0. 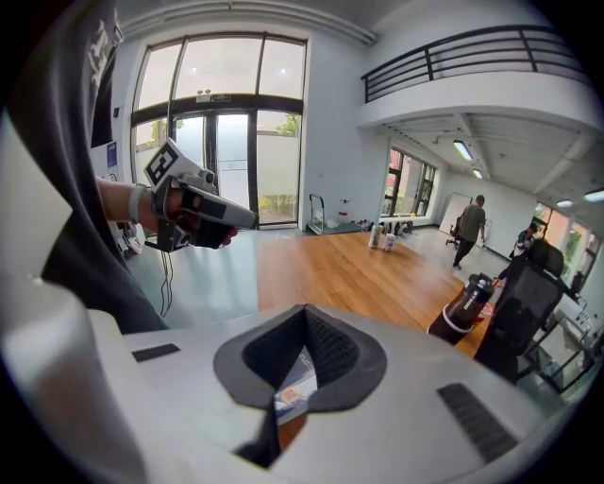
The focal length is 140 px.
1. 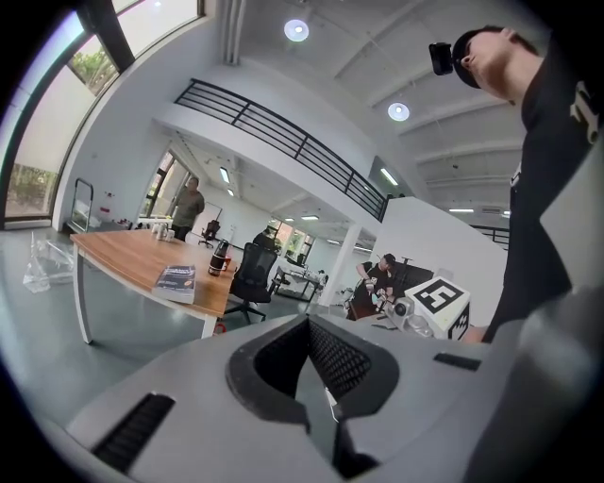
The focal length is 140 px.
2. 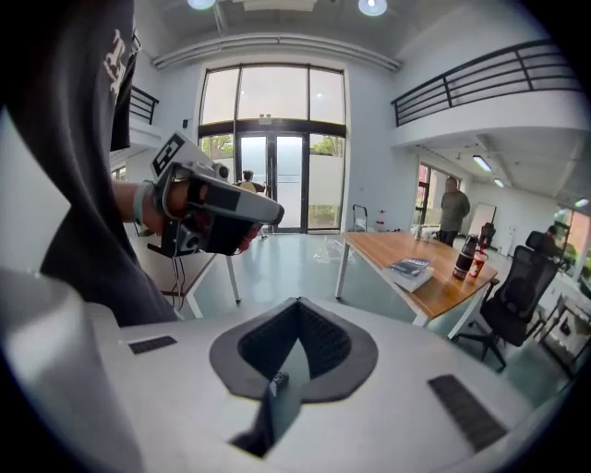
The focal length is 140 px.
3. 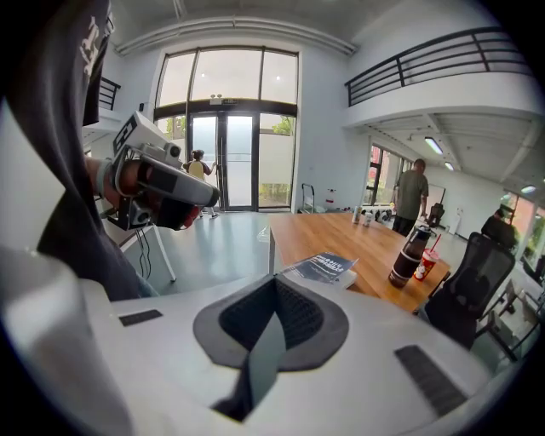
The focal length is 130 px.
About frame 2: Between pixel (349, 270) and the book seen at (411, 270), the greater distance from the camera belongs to pixel (349, 270).
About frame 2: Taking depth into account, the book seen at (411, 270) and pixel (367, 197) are 306 centimetres apart.
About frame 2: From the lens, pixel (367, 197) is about 317 centimetres away.
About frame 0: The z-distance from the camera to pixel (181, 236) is 17 centimetres.
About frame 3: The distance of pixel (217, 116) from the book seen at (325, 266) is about 346 centimetres.
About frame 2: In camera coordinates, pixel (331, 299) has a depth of 143 centimetres.
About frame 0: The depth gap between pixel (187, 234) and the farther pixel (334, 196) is 284 centimetres.
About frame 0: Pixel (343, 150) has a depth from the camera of 269 centimetres.
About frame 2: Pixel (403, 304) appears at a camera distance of 126 centimetres.
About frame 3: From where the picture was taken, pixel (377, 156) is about 352 centimetres away.
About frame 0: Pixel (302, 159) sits 266 centimetres from the camera.
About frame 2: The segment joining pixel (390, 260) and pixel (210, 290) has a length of 183 centimetres.
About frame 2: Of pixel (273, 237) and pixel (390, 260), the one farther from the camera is pixel (273, 237).
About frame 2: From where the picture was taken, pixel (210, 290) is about 143 centimetres away.
